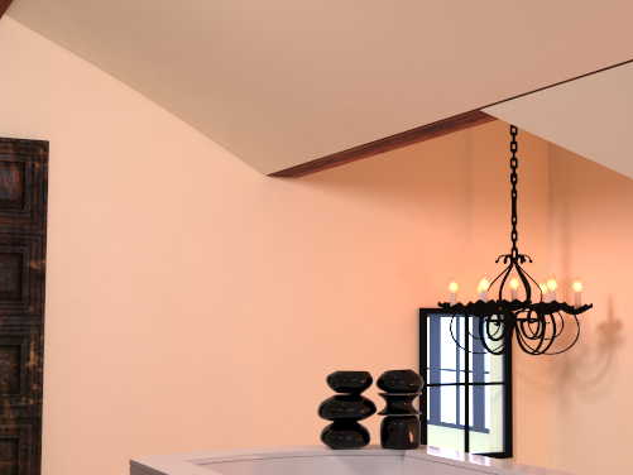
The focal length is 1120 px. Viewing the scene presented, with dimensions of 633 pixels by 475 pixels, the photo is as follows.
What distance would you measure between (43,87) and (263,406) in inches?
56.2

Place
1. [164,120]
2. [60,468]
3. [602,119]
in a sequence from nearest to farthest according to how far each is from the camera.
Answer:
1. [602,119]
2. [60,468]
3. [164,120]

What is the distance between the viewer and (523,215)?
4.85 m

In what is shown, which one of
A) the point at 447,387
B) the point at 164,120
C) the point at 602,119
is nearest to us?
the point at 602,119

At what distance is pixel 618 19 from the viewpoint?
7.65 feet

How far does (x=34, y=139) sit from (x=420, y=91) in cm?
158

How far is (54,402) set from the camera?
3955 millimetres

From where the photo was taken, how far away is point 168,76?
3.89m

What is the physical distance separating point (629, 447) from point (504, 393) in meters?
0.60

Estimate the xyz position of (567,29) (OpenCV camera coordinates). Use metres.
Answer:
(0.55, -0.46, 2.46)

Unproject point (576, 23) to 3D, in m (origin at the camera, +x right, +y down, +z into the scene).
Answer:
(0.56, -0.46, 2.42)

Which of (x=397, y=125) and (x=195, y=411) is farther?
(x=195, y=411)

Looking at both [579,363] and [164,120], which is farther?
[579,363]

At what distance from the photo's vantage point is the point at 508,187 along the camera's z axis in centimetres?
483

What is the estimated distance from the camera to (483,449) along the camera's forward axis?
4.67m

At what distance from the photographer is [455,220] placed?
4.70m

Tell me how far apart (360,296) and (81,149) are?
1.23 metres

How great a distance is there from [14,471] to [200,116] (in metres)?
1.41

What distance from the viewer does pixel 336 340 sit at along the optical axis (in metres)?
4.43

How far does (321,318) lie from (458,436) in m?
0.79

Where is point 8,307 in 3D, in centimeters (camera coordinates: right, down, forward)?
(-105, 24, 386)

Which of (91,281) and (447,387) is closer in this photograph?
(91,281)

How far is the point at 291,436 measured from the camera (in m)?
4.32
